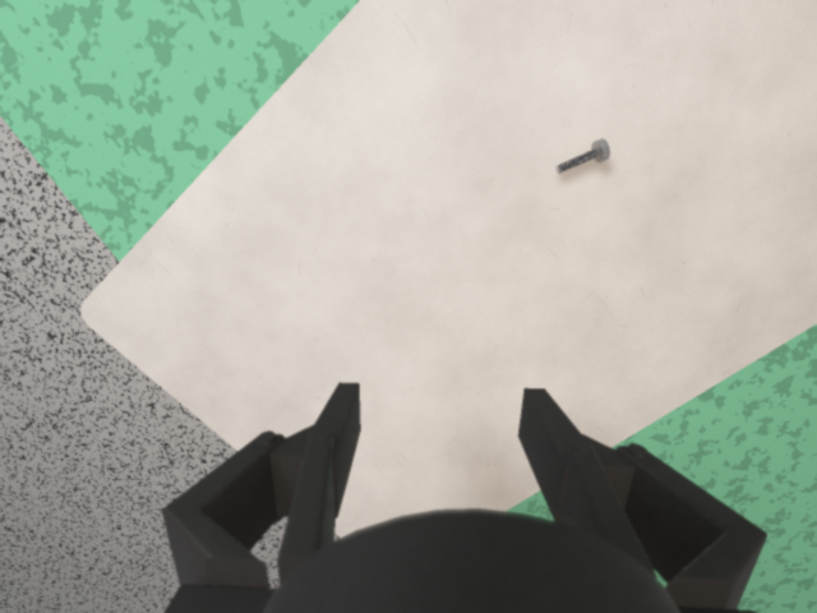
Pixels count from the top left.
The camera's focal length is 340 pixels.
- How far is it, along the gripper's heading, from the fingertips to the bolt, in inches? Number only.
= 4
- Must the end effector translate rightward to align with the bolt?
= yes
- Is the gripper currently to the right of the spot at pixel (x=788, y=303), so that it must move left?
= no
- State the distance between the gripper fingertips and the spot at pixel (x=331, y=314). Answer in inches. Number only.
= 5
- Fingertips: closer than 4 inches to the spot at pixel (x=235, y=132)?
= no
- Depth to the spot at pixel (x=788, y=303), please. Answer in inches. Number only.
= 9
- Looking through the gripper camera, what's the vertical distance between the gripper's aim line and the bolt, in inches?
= up: 4
